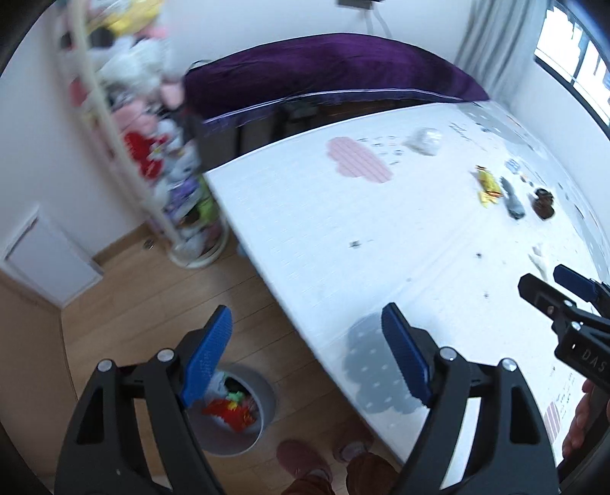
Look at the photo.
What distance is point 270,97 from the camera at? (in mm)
462 millimeters
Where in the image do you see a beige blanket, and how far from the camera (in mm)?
This image doesn't seem to have a beige blanket in it.
